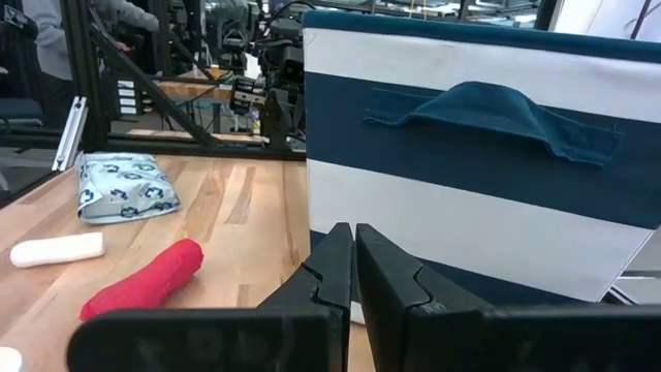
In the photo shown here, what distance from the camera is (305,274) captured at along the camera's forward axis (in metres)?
0.07

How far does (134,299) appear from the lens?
27.6 cm

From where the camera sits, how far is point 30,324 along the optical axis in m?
0.28

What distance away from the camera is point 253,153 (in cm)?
71.6

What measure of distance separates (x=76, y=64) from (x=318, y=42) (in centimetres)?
61.7

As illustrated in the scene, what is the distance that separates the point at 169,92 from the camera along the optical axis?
1.58 m

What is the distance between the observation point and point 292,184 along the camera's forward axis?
24.09 inches

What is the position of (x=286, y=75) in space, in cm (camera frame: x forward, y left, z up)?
(55.1, 6.9, 18.1)

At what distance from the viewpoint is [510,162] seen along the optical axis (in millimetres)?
218

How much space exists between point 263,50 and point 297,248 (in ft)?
1.17

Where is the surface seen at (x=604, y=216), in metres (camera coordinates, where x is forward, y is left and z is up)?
(0.218, -0.181, -0.020)

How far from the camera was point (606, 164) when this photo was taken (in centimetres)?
20.4

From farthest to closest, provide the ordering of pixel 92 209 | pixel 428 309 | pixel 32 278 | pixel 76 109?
pixel 76 109 → pixel 92 209 → pixel 32 278 → pixel 428 309

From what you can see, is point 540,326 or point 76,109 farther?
point 76,109

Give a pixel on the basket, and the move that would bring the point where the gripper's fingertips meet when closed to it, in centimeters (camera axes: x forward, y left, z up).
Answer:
[465, 155], offset (11.5, -8.1, 3.9)

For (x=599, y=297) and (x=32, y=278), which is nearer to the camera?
(x=599, y=297)

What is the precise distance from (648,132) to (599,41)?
0.06 metres

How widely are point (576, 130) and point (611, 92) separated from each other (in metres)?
0.03
